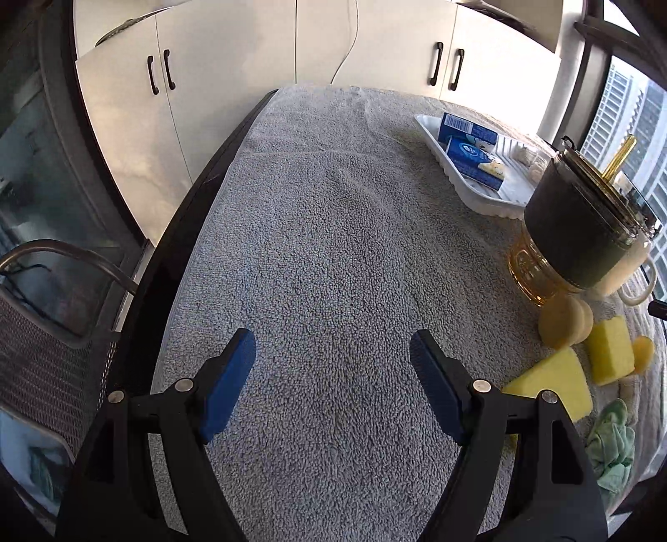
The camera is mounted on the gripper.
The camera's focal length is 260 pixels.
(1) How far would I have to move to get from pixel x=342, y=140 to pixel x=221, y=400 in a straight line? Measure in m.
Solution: 0.292 m.
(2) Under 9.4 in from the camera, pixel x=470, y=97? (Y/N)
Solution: N.
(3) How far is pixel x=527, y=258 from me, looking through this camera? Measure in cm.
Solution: 15.3 cm.
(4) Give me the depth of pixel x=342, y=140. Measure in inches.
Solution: 11.1 in.
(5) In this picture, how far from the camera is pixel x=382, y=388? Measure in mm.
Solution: 123 mm.
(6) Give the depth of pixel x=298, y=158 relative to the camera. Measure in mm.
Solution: 241 mm.
